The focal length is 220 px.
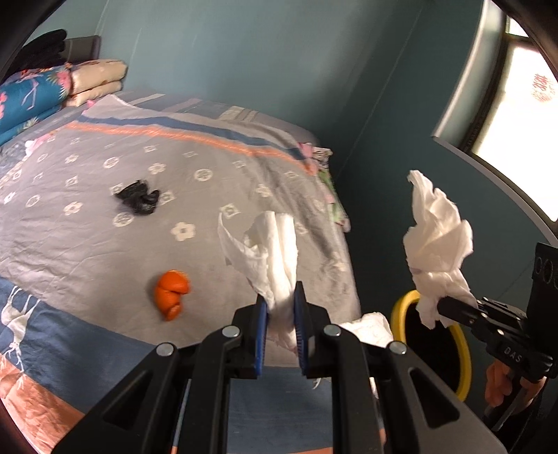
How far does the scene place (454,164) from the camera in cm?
56.8

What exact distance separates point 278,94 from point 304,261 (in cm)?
141.2

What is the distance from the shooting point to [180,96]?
1.262 m

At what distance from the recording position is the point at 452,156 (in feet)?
1.905

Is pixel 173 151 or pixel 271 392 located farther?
pixel 173 151

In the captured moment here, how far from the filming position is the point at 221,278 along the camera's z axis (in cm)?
33.9

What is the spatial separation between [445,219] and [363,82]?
5.366 ft

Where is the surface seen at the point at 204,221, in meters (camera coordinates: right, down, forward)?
(-0.151, -0.031, 0.414)

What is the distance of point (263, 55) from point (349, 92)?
0.686 m

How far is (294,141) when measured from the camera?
0.786 meters

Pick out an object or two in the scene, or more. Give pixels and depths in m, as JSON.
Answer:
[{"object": "grey patterned bedspread", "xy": [105, 244], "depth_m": 0.287}]

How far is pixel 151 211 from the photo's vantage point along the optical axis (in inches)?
14.60

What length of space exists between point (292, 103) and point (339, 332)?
64.72 inches

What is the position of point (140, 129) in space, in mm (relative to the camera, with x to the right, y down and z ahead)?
(-495, -383, 573)

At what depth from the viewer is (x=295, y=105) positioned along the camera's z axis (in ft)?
4.492

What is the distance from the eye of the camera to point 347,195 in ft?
4.803

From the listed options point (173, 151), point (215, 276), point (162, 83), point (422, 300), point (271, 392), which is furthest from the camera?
point (162, 83)

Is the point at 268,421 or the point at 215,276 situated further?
the point at 215,276
